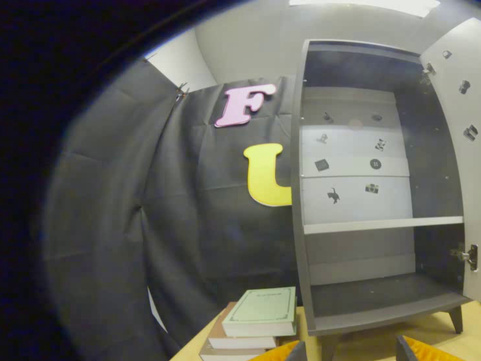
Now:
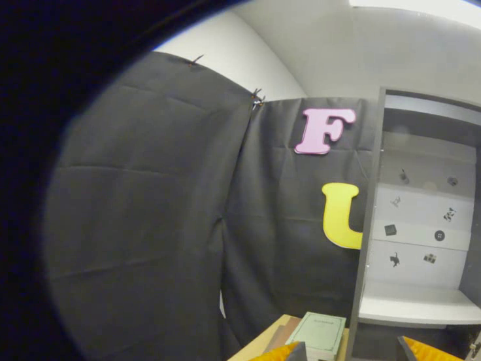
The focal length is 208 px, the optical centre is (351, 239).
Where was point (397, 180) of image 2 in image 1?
[321, 121]
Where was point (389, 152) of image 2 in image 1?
[310, 101]
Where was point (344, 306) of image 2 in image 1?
[288, 277]
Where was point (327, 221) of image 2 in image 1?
[252, 182]
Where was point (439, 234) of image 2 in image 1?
[375, 162]
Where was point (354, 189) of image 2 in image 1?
[277, 147]
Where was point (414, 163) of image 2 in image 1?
[335, 107]
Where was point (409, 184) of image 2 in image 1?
[333, 122]
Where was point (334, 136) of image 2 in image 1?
[255, 107]
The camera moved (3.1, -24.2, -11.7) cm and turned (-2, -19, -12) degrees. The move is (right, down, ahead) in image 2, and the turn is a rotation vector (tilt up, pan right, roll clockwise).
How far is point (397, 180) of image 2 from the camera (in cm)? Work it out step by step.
Same point in image 1: (321, 121)
Lens distortion: too large to triangulate
Depth by eye: about 70.1 cm
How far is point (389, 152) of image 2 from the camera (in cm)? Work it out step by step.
Same point in image 1: (310, 101)
Lens distortion: too large to triangulate
Depth by eye: about 69.6 cm
